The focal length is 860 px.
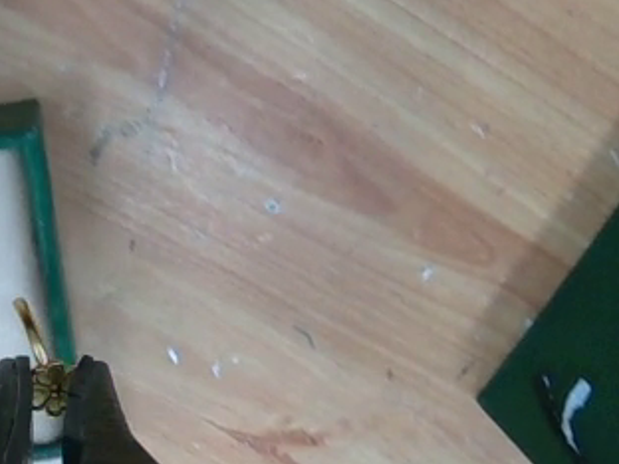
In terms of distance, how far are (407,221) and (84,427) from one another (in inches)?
4.23

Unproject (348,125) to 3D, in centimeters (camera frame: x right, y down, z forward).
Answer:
(0.7, -2.2, 18.4)

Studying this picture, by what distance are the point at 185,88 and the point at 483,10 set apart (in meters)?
0.061

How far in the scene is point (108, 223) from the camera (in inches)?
6.90

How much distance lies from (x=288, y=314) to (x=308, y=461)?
41 mm

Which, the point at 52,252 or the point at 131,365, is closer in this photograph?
the point at 52,252

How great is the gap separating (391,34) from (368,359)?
74mm

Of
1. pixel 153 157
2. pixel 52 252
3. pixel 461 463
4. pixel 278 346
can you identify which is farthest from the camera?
pixel 461 463

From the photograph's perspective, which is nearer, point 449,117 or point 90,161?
point 90,161

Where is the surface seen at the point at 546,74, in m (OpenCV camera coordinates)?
(0.046, -0.032, 0.193)

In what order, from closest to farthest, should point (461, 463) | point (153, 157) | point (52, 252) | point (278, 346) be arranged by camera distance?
point (52, 252), point (153, 157), point (278, 346), point (461, 463)

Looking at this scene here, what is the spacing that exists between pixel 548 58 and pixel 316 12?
1.97 inches

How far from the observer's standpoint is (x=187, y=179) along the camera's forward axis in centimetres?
17.7

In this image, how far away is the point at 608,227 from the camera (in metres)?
0.210

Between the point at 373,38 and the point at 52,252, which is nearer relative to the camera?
the point at 52,252

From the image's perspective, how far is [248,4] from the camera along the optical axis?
0.169 m

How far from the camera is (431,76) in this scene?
186 millimetres

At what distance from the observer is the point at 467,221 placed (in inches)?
7.90

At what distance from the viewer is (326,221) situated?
190 millimetres

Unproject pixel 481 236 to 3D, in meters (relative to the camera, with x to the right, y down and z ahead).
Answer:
(0.036, 0.001, 0.203)

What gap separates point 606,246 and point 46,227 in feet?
0.407

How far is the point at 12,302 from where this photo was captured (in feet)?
0.507

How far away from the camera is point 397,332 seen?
206 millimetres
